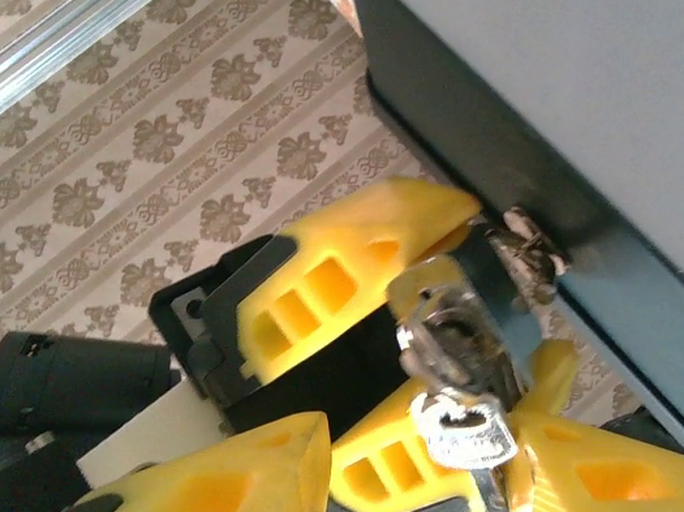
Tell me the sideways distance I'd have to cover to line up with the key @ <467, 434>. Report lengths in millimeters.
8 mm right.
